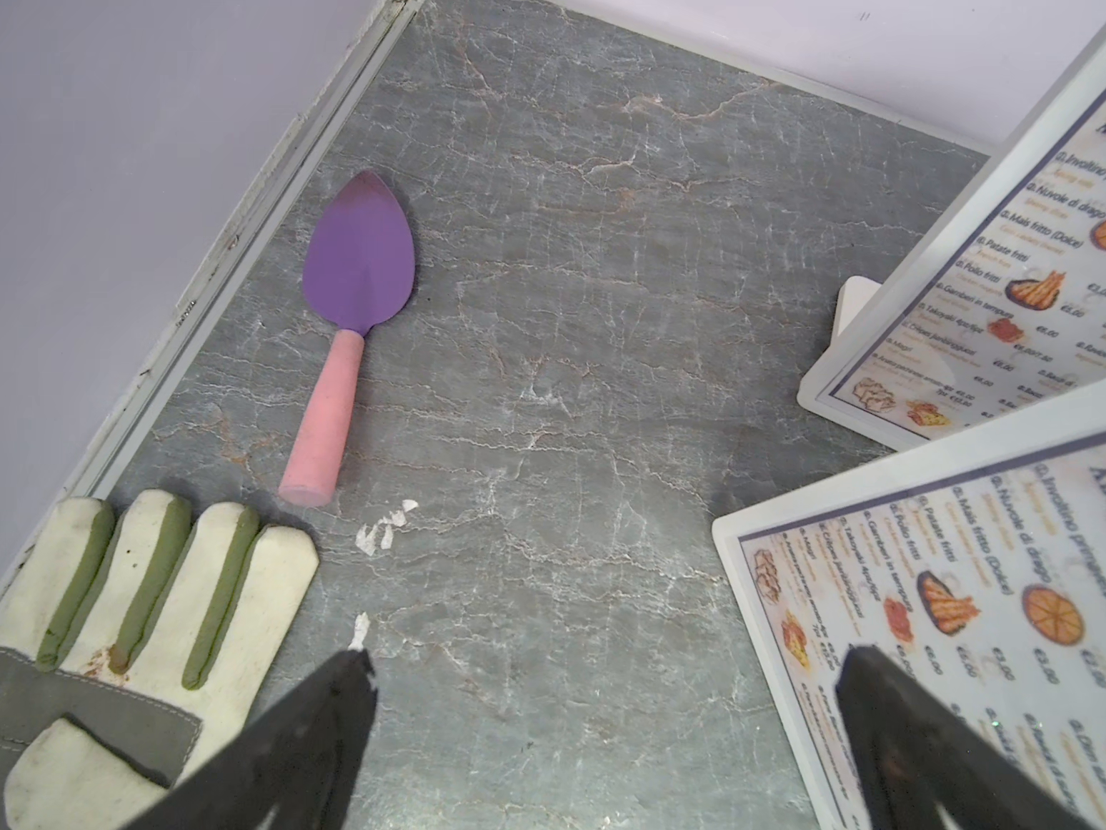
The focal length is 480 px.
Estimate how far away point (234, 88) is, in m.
0.341
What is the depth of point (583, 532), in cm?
29.2
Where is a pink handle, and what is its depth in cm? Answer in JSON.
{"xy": [319, 443], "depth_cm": 26.3}
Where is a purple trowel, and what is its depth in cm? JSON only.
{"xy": [357, 267], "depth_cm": 32.2}
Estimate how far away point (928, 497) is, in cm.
17.6
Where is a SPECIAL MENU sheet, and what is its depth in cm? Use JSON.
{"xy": [1057, 586], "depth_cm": 14.5}
